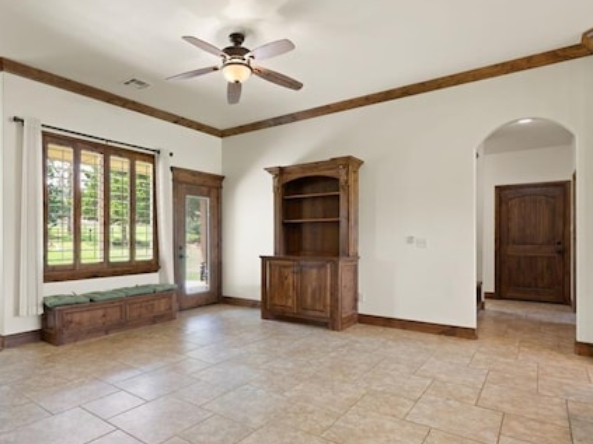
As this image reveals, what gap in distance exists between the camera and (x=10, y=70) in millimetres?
4014

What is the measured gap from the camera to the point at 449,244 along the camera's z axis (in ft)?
16.4

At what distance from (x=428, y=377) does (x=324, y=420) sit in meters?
1.31

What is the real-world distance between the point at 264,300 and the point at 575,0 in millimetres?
4711

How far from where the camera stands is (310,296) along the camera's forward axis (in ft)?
17.4

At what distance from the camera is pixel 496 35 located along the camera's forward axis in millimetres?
4050

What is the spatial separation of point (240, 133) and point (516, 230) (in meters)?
5.94

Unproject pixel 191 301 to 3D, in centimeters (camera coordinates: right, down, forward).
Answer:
(-182, 136, 632)

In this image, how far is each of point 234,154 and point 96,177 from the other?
8.61 ft

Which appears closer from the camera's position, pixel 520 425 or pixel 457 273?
pixel 520 425

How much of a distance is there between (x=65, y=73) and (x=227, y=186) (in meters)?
3.24

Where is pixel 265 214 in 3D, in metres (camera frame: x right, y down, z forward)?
(-0.57, -0.12, 6.52)

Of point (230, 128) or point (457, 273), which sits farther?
point (230, 128)

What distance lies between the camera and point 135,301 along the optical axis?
486cm

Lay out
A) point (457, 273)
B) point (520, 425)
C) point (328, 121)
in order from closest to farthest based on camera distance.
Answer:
point (520, 425), point (457, 273), point (328, 121)

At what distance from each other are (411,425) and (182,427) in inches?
59.5

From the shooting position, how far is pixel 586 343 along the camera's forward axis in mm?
4246

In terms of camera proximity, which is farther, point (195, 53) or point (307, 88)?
point (307, 88)

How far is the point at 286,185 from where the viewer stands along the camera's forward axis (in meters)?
6.10

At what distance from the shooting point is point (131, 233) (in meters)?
5.36

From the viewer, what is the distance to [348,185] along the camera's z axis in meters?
5.35

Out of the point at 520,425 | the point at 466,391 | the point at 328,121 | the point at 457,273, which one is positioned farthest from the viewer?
the point at 328,121

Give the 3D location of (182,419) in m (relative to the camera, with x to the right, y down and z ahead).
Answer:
(-0.79, 1.35, 2.52)
